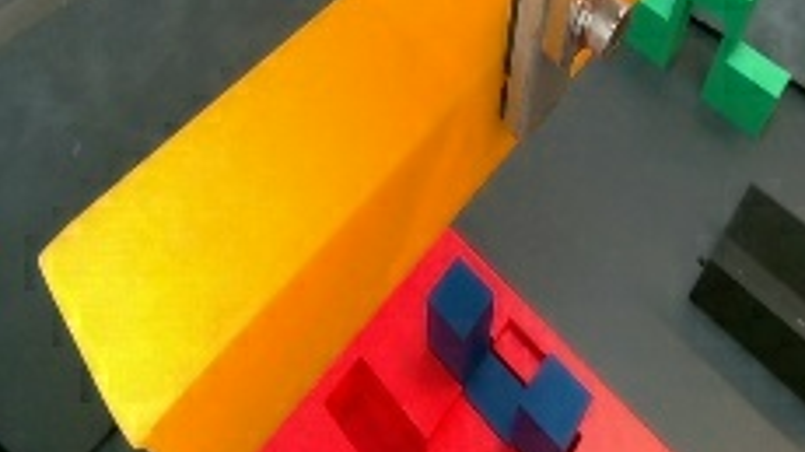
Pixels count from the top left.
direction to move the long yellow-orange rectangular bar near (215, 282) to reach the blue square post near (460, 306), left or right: right
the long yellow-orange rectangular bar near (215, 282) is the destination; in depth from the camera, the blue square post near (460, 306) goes closer
